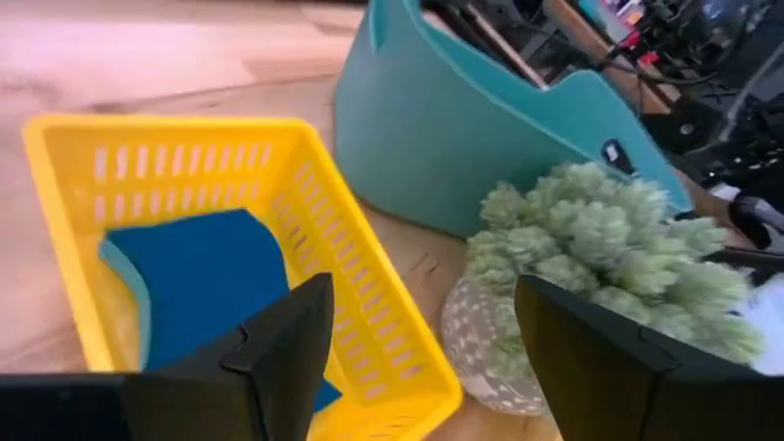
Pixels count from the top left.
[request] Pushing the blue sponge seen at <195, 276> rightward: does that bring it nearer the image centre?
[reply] yes
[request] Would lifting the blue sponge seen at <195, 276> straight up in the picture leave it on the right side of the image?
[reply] no
